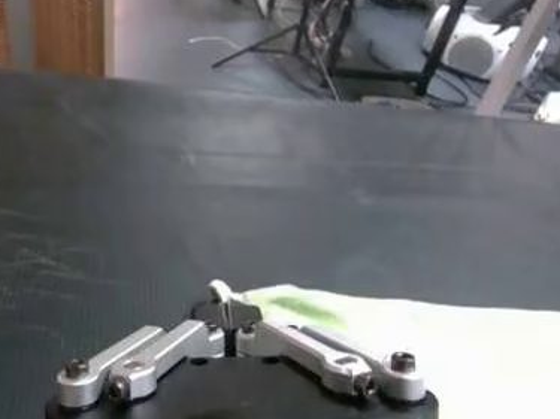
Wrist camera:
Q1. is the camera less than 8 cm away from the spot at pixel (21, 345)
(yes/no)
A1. no

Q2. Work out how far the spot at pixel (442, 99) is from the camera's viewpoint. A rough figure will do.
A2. 244 cm

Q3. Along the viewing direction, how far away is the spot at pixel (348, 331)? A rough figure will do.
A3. 23 cm

